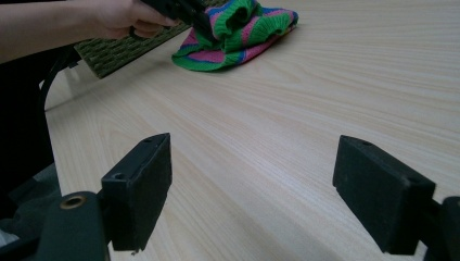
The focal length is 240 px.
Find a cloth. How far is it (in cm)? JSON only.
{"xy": [250, 25], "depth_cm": 29.2}
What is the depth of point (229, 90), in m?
0.26
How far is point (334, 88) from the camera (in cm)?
20.9
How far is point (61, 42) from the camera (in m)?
0.33
